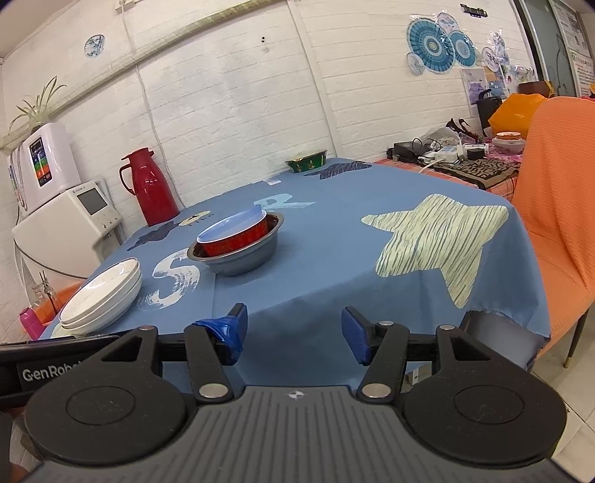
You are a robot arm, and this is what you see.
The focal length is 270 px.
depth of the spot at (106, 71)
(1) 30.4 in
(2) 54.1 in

(1)

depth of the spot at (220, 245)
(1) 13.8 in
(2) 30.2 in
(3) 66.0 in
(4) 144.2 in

(1)

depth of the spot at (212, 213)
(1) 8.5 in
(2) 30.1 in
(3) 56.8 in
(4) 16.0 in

(2)

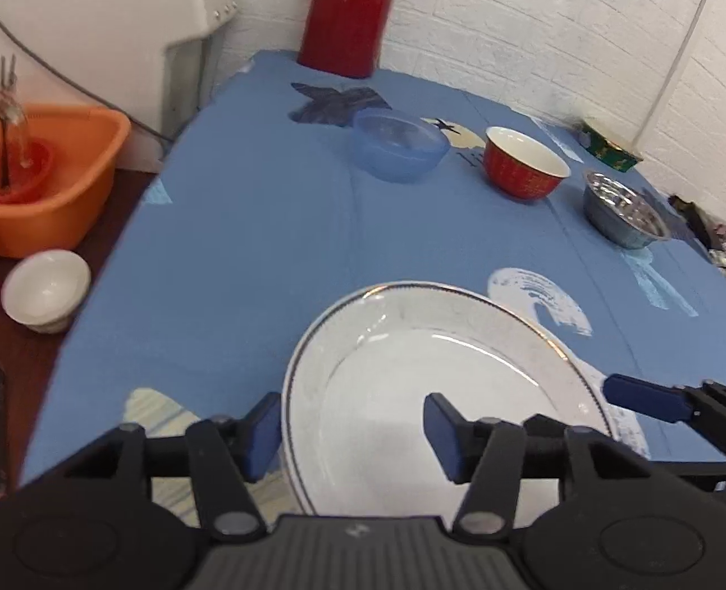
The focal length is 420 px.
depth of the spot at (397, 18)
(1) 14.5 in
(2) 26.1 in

(2)

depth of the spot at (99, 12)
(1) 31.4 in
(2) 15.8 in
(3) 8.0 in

(2)

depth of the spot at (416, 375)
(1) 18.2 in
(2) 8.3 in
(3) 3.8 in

(2)

